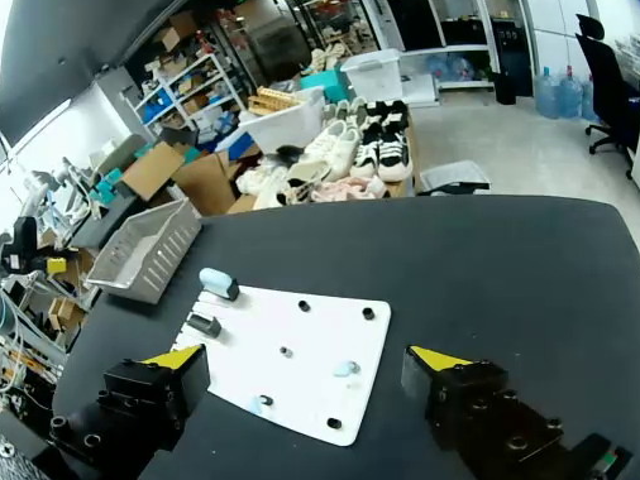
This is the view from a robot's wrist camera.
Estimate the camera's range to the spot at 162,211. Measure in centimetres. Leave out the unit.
59.4

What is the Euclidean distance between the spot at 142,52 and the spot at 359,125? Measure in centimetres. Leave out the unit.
464.3

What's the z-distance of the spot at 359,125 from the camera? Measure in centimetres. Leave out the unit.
111.0

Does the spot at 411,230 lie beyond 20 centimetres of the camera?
Yes.

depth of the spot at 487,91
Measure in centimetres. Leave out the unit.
227.0

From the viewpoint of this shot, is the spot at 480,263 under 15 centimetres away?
No.

